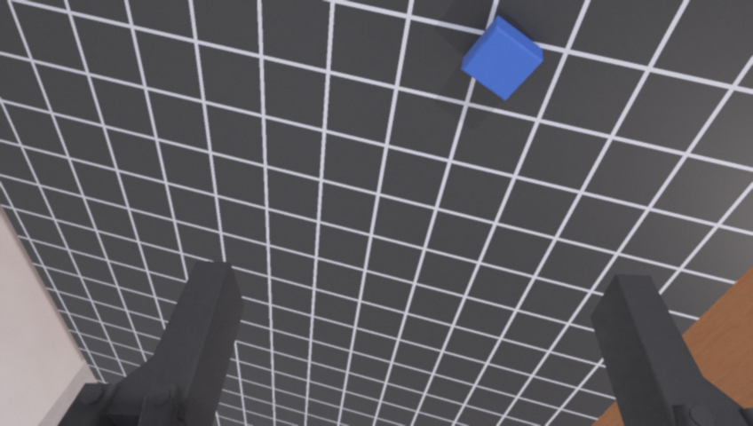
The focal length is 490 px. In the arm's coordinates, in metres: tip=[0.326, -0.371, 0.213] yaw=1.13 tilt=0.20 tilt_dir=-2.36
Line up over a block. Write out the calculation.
Block: at (502, 59)
Where the gripper would land: (466, 60)
Error right in the picture ≈ 0.017 m
Error up in the picture ≈ 0.010 m
Picture right, in the arm's axes = (cos(yaw), sin(yaw)) = (cos(1.13), sin(1.13)) = (0.427, 0.904)
Picture up, in the arm's axes = (-sin(yaw), cos(yaw)) = (-0.904, 0.427)
Move = error right · picture right + error up · picture up = 0.017 · (0.427, 0.904) + 0.010 · (-0.904, 0.427) = (-0.002, 0.020) m
New position = tip + move = (0.326, -0.371) + (-0.002, 0.020) = (0.324, -0.351) m
Distance to move = √((-0.002)² + 0.020²) = 0.02010 m
Lined up to begin with (within 0.02 m)? 0.02010 ≥ 0.02, so no
